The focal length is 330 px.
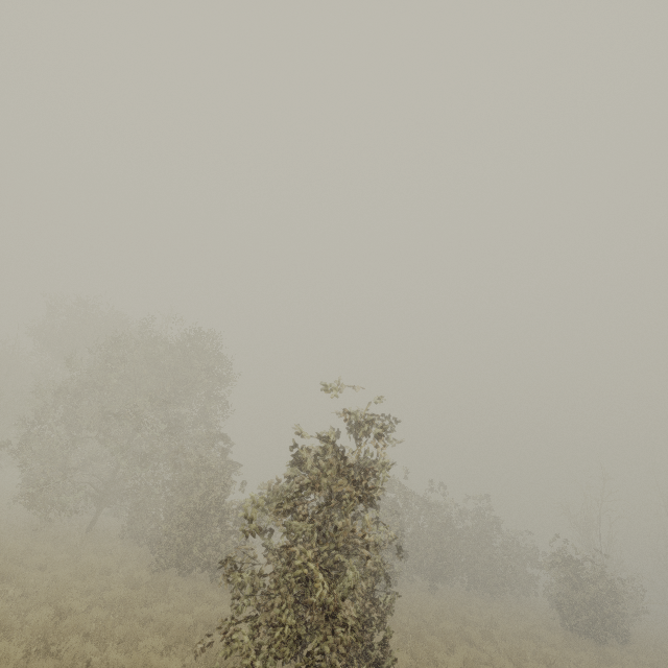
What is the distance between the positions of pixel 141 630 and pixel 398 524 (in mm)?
11273

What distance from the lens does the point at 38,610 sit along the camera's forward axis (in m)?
8.33

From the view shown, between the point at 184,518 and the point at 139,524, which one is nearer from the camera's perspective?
the point at 184,518

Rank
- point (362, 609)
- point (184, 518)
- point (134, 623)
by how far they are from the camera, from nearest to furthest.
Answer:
point (362, 609) → point (134, 623) → point (184, 518)

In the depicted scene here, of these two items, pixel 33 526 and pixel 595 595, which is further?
pixel 595 595

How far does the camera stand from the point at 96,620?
29.0ft

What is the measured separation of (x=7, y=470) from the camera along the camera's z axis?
33406 mm

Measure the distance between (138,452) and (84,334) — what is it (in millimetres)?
13111

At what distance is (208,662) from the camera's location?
757 cm

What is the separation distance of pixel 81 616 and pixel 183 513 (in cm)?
570

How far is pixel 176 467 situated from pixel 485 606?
20510 millimetres

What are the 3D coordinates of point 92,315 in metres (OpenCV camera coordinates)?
(-19.91, -1.50, 27.52)

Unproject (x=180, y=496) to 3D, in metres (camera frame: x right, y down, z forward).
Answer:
(-7.54, 7.95, 16.36)

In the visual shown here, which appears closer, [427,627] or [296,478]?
[296,478]

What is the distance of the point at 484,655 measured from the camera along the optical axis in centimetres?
1156

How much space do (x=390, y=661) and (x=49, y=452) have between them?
17.8 meters

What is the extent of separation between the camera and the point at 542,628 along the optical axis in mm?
17969

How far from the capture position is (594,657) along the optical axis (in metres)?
15.4

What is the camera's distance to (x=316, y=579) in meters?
4.56

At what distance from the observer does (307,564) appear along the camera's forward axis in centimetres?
475

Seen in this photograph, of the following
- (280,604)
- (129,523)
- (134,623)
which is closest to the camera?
(280,604)

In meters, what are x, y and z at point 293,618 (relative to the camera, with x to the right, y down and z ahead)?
(-0.64, 4.53, 5.32)
